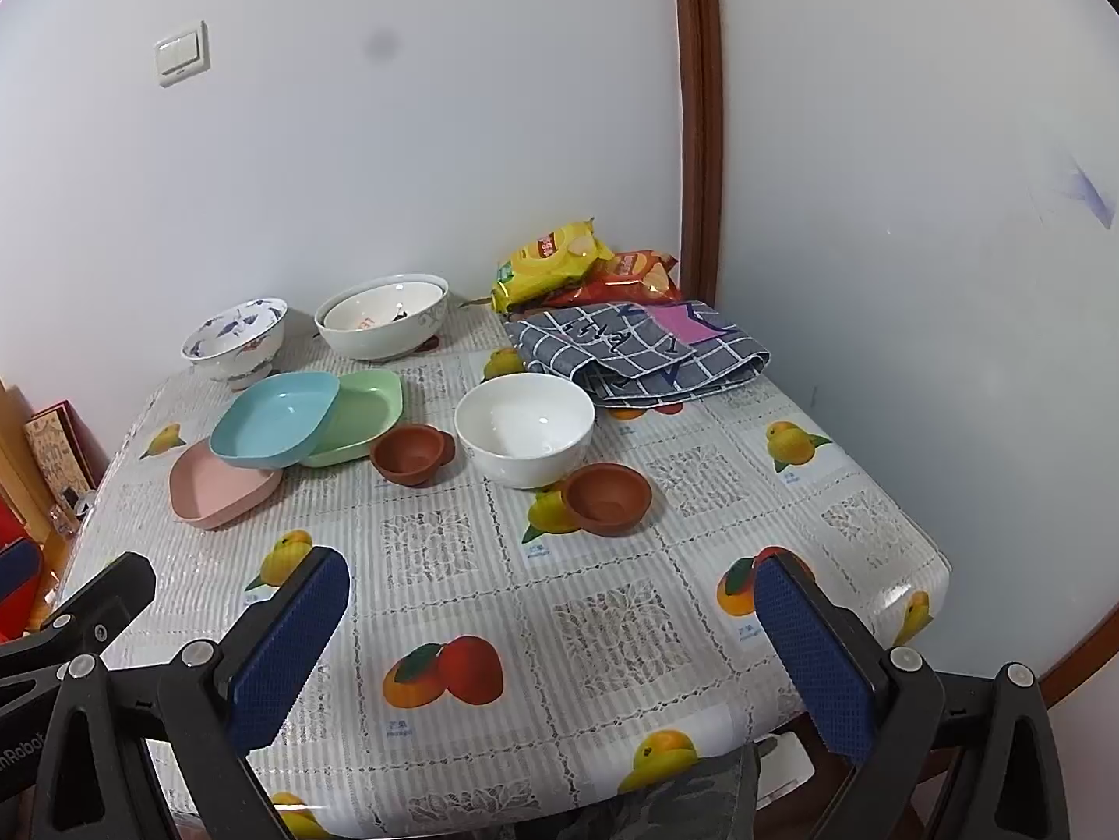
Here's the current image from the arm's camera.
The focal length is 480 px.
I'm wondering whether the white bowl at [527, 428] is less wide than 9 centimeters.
Nope
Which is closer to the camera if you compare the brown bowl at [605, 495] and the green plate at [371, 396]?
The brown bowl
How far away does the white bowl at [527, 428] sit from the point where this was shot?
About 46.0 centimeters
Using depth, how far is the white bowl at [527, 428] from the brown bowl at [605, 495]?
About 10.7 centimeters
